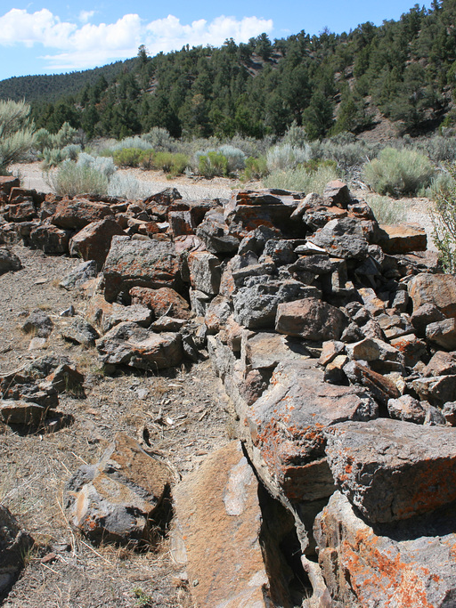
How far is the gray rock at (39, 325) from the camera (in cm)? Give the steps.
Edge pixels: (26, 318), (51, 332)
Actual size: about 28.2 cm
Apparent size = sqrt((51 - 26)^2 + (332 - 318)^2) = 29 px
Focal length: about 540 px
Distance from the camera = focal length * actual size / apparent size = 540 * 28.2 / 29 = 525.1 cm
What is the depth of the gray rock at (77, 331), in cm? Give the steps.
Edge pixels: (62, 327), (94, 345)
Actual size: about 35.3 cm
Apparent size = sqrt((94 - 62)^2 + (345 - 327)^2) = 37 px
Distance from the camera = focal length * actual size / apparent size = 540 * 35.3 / 37 = 515.2 cm
